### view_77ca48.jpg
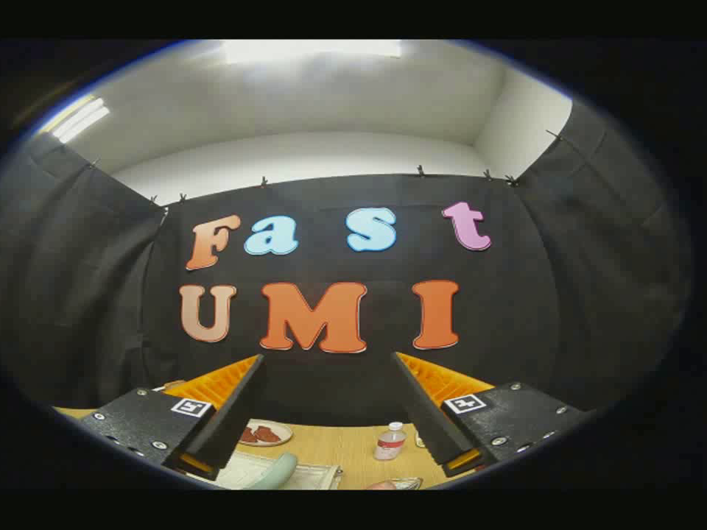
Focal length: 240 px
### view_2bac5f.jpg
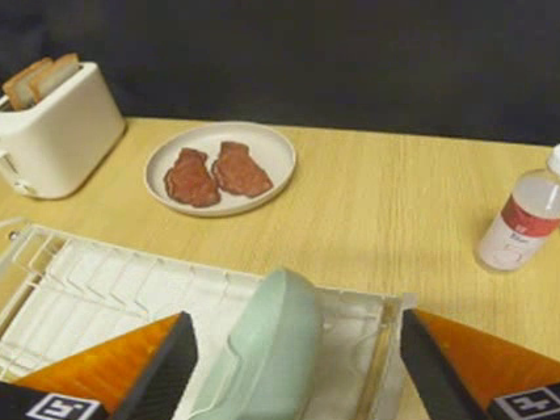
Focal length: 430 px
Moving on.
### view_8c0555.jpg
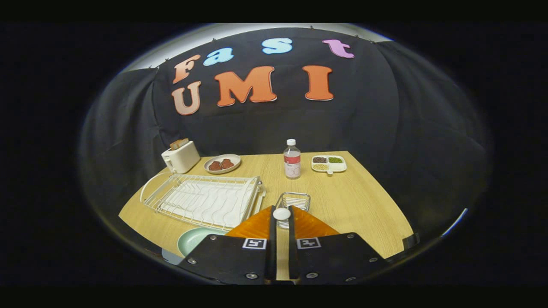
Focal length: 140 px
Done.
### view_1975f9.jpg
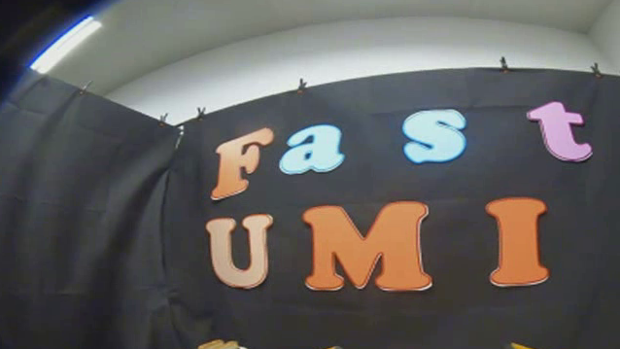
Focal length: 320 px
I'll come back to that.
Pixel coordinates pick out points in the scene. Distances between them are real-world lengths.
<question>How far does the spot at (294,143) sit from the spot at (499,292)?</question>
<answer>From the spot at (499,292) to the spot at (294,143) it is 735 millimeters.</answer>
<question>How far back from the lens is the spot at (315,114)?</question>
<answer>The spot at (315,114) lies at roughly 983 millimeters from the camera.</answer>
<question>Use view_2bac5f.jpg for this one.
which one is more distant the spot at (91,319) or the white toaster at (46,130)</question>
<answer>Ranking the spot at (91,319) and the white toaster at (46,130) by depth, the farther comes out as the white toaster at (46,130).</answer>
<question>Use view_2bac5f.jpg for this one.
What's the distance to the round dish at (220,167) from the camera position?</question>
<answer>The round dish at (220,167) is at a depth of 535 millimeters.</answer>
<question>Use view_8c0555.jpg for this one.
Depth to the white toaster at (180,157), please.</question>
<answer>The white toaster at (180,157) is at a depth of 578 millimeters.</answer>
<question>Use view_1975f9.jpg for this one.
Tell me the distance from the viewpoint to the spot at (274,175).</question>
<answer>Measured from the camera, the spot at (274,175) is 959 millimeters away.</answer>
